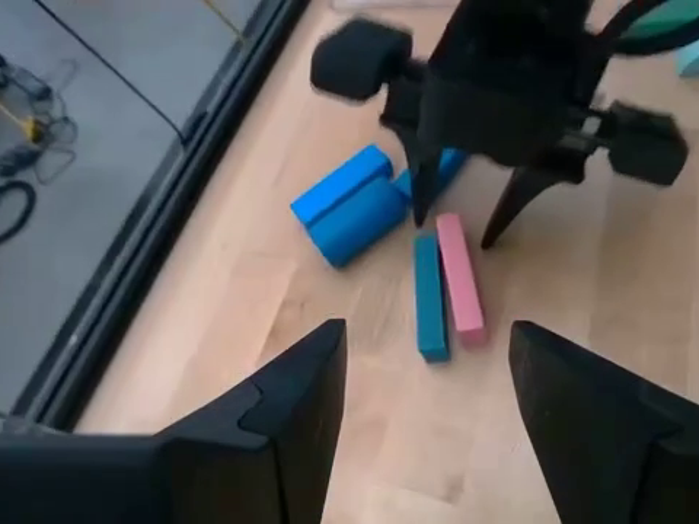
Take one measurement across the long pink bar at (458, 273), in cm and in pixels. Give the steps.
True size ~ 7.8 cm
Opposite edges: (447, 215), (473, 344)
Size in the image = sqrt((473 - 447)**2 + (344 - 215)**2) = 132 px
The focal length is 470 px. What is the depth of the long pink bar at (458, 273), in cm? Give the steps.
Distance = focal length * true size / size in the image = 470 * 7.8 / 132 = 27.8 cm
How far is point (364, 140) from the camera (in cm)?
36.3
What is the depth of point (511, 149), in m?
0.185
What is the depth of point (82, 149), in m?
1.948
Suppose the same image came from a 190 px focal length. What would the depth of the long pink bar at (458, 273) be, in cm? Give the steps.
Distance = focal length * true size / size in the image = 190 * 7.8 / 132 = 11.2 cm
